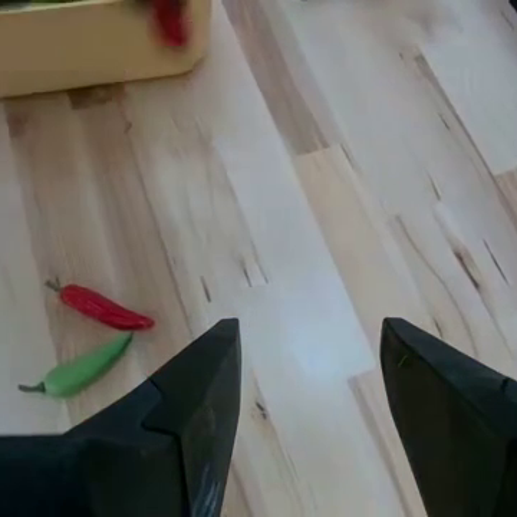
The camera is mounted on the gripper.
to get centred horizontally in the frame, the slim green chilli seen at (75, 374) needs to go right.
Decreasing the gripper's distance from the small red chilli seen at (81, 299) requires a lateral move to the left.
